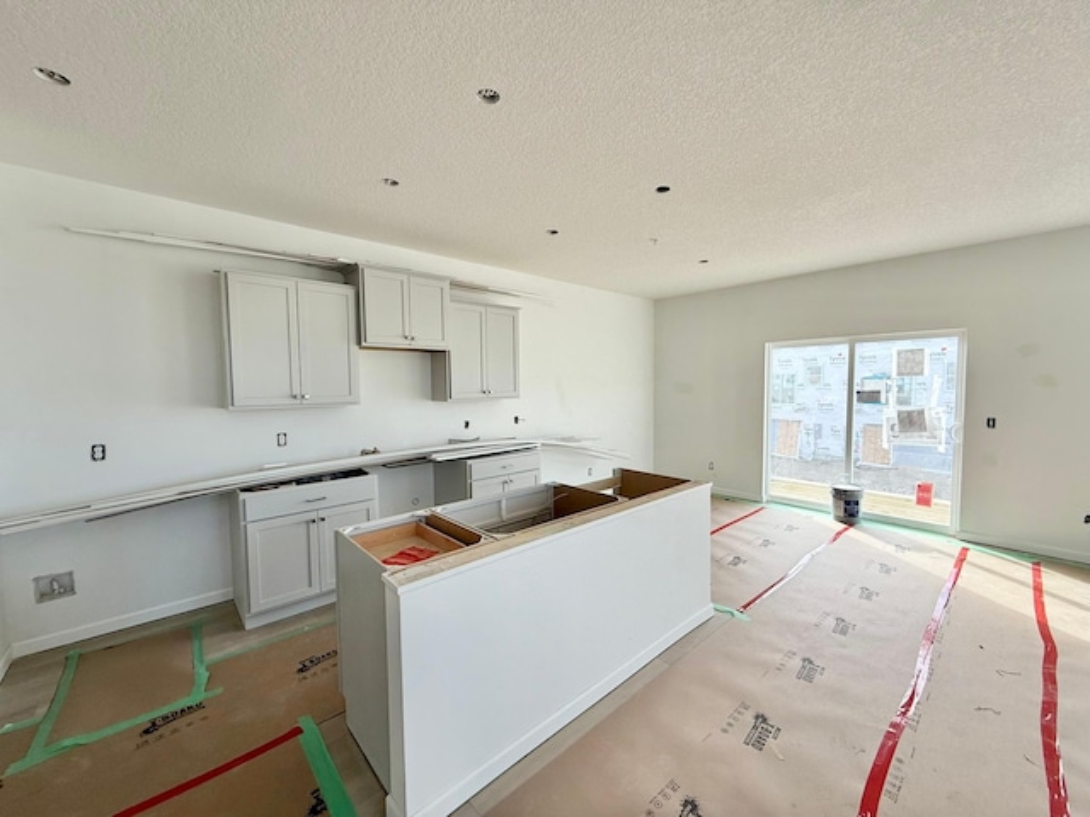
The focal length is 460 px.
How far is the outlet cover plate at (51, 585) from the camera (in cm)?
272.9
